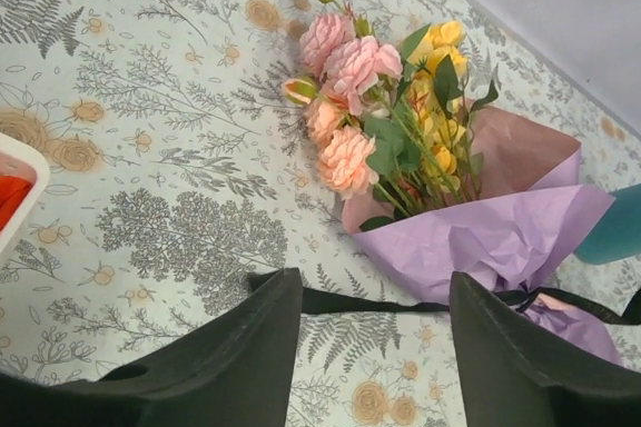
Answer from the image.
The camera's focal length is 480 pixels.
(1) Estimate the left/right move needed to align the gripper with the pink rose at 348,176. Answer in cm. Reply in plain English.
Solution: Around 3.2 cm to the left.
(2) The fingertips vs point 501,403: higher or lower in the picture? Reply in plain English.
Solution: In the picture, the fingertips appear higher than point 501,403.
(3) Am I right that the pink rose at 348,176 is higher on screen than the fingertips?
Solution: Yes.
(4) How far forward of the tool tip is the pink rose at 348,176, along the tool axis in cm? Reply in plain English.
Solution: Something like 24.2 cm.
